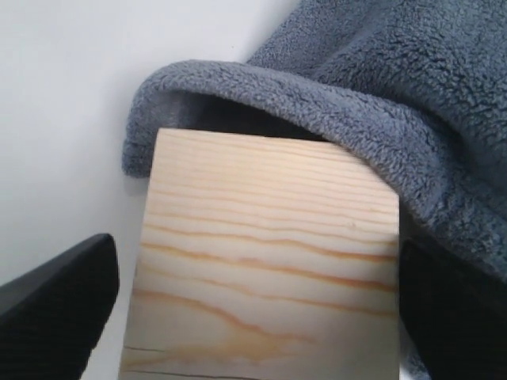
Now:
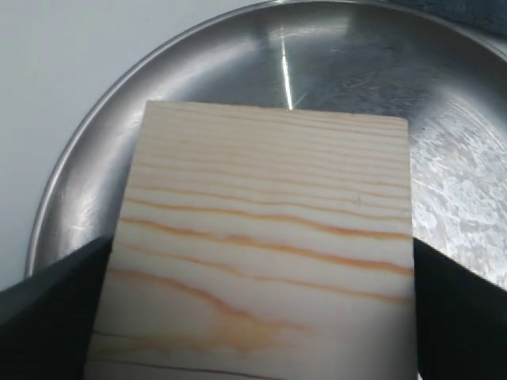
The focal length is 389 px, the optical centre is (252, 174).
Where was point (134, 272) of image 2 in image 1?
moved
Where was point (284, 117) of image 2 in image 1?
moved
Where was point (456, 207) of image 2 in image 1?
out of view
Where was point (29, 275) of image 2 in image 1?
on the gripper
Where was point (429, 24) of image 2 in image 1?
out of view
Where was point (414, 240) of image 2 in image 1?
on the gripper
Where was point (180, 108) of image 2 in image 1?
moved
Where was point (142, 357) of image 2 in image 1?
moved
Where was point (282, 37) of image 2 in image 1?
out of view
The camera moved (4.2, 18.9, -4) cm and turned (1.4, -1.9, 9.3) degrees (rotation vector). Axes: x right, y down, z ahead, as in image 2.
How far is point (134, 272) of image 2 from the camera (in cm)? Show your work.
Match in image 1: it moved, so can't triangulate
Depth ~ 10.7 cm
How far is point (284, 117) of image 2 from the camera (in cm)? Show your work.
Match in image 1: it moved, so can't triangulate
Depth ~ 12.3 cm
